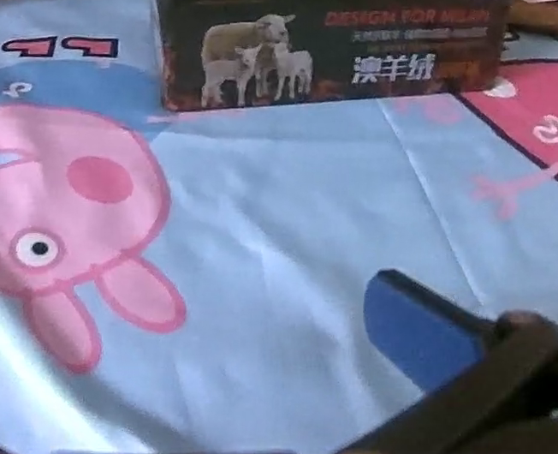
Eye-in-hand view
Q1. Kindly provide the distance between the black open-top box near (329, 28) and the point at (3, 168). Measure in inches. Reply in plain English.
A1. It's about 7.0 in.

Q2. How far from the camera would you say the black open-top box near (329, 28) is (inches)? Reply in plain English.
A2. 12.5 in or so.

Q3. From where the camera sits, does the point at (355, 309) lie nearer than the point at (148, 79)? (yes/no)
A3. yes

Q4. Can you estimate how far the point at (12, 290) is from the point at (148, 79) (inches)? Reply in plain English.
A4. Just about 6.8 in.

